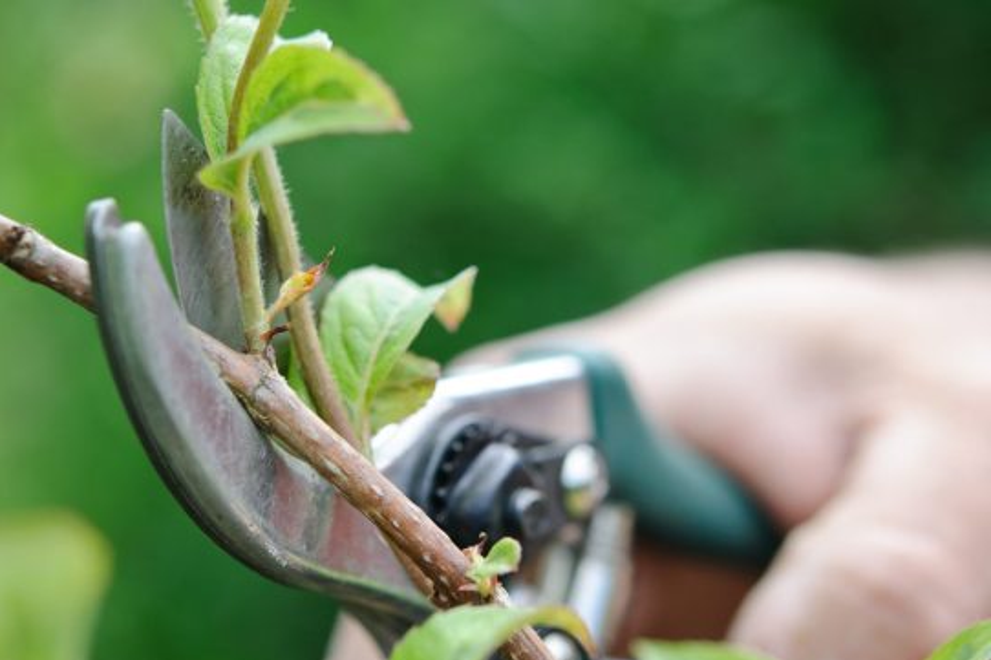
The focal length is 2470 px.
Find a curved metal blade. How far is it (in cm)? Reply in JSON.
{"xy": [225, 443], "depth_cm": 29.4}
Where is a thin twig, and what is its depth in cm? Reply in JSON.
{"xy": [304, 306], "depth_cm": 30.8}
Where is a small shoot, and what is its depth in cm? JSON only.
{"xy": [298, 287], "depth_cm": 29.6}
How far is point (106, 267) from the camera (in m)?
0.269
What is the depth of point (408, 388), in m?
0.330
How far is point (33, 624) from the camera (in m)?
0.369
